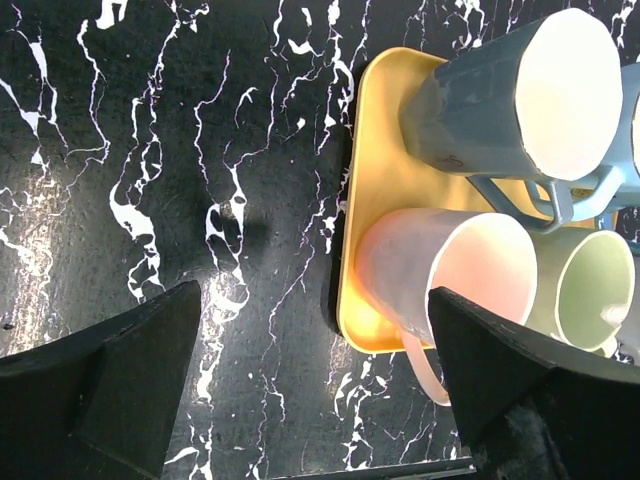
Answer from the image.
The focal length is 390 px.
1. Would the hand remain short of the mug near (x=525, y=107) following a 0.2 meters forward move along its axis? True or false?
False.
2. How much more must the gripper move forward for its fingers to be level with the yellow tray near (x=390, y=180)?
About 0.142 meters.
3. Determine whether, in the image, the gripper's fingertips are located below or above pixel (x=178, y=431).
Above.
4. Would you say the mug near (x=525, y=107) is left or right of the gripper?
Right.
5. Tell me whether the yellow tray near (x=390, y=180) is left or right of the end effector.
Right.
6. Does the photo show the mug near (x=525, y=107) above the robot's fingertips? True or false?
True.
